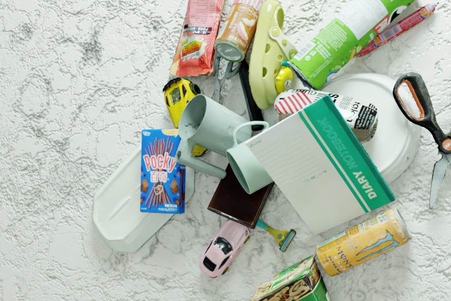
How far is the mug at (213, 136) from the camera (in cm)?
82.6
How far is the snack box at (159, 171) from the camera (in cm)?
87.9
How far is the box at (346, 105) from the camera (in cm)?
75.5
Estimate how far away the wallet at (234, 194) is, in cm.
84.7
